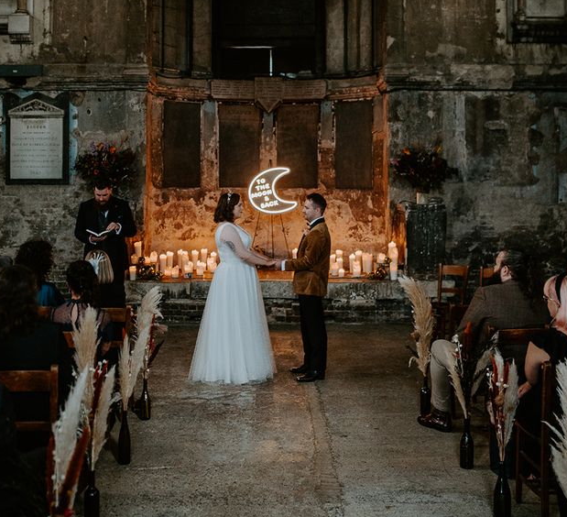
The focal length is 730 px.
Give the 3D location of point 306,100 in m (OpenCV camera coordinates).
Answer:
(0.37, -2.53, 11.66)

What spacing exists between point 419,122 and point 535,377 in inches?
295

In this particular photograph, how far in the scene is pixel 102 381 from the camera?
3613 mm

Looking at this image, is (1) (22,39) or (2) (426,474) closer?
(2) (426,474)

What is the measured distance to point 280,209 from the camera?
1075 cm

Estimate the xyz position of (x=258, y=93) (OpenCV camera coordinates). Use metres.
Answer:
(-0.39, -2.61, 11.51)

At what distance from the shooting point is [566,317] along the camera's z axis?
3426 millimetres

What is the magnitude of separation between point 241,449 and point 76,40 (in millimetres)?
8104

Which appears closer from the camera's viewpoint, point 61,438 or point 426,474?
point 61,438

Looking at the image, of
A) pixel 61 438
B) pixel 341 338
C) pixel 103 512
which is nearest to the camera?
pixel 61 438

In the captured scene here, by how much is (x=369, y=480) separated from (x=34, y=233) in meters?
7.97

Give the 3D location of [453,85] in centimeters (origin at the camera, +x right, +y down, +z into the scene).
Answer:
(249, -253, 1070)

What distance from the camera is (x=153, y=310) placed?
4.90 meters

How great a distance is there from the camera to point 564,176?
35.7ft

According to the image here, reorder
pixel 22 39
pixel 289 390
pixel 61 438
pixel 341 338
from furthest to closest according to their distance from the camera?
pixel 22 39 > pixel 341 338 > pixel 289 390 > pixel 61 438

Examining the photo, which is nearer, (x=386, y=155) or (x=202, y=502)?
(x=202, y=502)

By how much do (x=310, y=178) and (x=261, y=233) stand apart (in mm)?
1180

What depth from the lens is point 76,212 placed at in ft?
34.9

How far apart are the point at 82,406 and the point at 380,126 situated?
8.70 m

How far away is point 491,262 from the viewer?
10.9 meters

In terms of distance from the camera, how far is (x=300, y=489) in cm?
394

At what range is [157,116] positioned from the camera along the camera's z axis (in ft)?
37.2

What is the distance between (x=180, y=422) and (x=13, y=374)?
2257mm
